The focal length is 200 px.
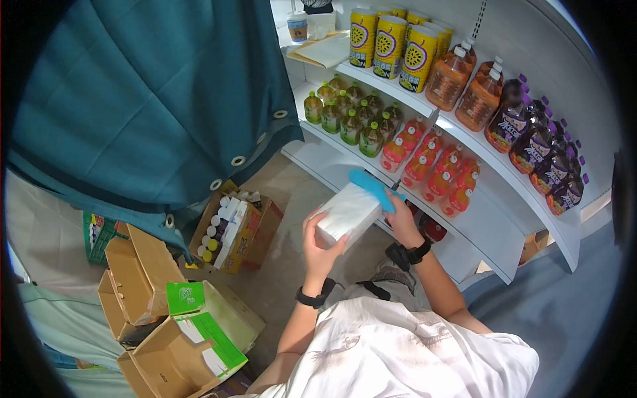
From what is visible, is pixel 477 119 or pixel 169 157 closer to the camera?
pixel 477 119

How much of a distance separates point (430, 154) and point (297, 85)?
1.04 m

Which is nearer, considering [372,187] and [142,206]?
[372,187]

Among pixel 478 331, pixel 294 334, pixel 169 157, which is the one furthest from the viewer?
pixel 169 157

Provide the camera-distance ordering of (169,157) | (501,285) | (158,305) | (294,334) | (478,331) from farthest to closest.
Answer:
(501,285) → (169,157) → (158,305) → (294,334) → (478,331)

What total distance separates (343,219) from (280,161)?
1.34 metres

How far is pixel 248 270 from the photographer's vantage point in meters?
1.37

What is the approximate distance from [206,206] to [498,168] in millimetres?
1302

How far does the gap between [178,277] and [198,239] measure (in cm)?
43.1

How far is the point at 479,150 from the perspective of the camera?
0.43m

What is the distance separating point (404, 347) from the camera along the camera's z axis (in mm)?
208

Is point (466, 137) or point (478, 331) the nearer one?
point (478, 331)

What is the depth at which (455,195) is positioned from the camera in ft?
2.39

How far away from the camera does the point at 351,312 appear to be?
0.37 metres

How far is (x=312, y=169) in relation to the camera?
157.2cm

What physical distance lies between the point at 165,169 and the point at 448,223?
1.25m

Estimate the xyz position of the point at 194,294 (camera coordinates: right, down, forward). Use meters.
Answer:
(-0.433, 0.343, 0.576)

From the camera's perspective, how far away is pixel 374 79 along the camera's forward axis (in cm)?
55.5

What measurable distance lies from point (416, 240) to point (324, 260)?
0.620 feet

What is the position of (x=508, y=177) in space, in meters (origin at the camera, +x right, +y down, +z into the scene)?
(0.568, -0.062, 0.398)

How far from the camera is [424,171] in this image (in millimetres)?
777

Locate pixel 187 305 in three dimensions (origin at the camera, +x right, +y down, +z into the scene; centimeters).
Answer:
(-43.1, 35.8, 51.6)

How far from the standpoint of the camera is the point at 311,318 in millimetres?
381
